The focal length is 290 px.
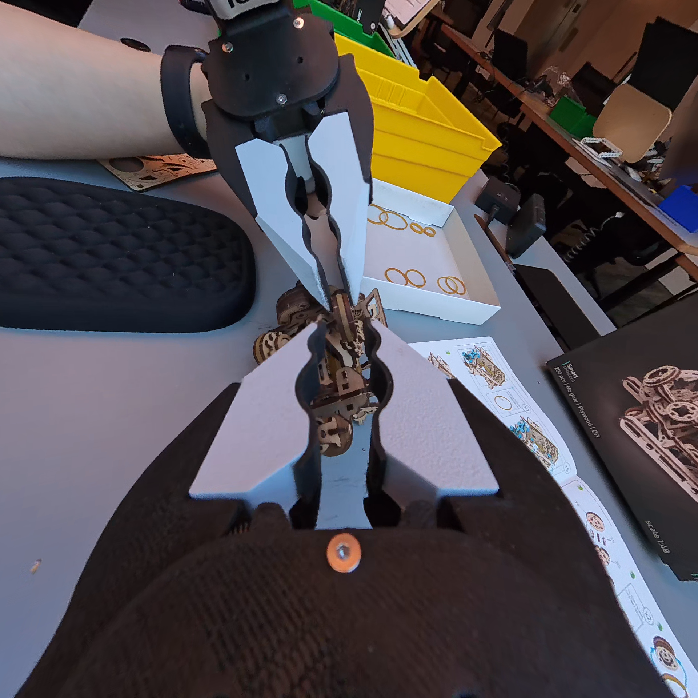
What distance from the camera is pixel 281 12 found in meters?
0.156

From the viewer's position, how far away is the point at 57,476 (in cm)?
14.6

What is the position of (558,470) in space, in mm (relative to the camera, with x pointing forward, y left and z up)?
(258, -185, -107)

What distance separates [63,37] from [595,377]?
51.0 centimetres

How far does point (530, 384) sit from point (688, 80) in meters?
1.877

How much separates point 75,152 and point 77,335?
16.6 cm

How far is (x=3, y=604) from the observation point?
120mm

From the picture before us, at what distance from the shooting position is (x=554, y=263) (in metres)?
0.520

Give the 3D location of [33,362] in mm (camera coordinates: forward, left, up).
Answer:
(168, 181, -8)

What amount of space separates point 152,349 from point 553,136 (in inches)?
83.74

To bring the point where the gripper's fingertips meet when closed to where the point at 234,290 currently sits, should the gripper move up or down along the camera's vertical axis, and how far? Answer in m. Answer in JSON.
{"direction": "up", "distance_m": 0.031}

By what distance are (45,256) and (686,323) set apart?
1.588 ft

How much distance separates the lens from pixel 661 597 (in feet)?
0.766

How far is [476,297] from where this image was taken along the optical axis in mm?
353

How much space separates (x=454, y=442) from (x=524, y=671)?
0.134 ft

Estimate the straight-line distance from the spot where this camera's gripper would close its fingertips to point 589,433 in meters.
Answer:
0.293

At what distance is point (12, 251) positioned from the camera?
178 millimetres

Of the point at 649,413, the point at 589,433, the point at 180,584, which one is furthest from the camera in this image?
the point at 589,433

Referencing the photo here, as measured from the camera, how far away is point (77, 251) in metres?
0.193

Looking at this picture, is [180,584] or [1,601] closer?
[180,584]

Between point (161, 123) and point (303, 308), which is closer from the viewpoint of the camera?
point (303, 308)

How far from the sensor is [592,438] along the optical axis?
288 millimetres

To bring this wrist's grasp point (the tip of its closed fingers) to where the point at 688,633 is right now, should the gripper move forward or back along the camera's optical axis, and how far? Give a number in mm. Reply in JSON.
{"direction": "forward", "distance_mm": 72}

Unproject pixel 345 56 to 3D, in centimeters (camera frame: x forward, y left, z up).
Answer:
(15.8, 0.2, 15.8)

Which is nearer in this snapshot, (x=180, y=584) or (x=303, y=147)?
(x=180, y=584)

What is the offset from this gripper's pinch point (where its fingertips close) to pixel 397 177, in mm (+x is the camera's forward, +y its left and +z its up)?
(252, -69, 224)

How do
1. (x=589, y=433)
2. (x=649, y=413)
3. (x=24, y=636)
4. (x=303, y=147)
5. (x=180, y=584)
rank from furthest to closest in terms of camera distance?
(x=589, y=433) → (x=649, y=413) → (x=303, y=147) → (x=24, y=636) → (x=180, y=584)
